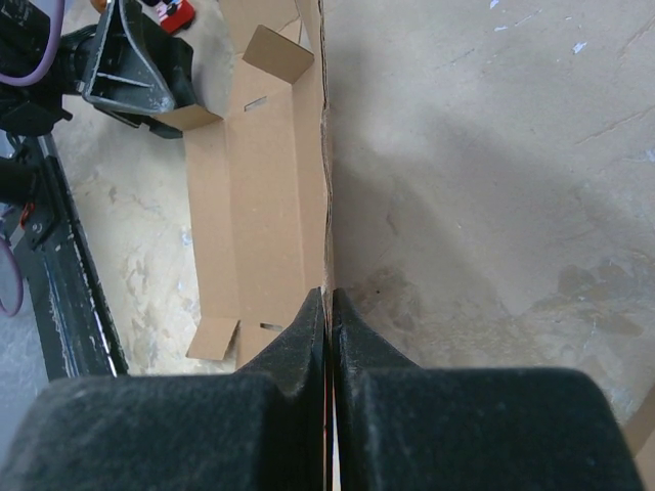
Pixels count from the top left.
Input: I need to know which is nearer the camera, pixel (546, 295) or pixel (87, 408). Answer in a sentence.
Output: For pixel (546, 295) versus pixel (87, 408), closer to the camera is pixel (87, 408).
Input: Pixel (29, 232) further away than pixel (255, 191)? (Y/N)
Output: Y.
Input: Quick one: depth of pixel (244, 21), in m? Answer in a sentence.
Output: Pixel (244, 21) has a depth from the camera of 0.32 metres.
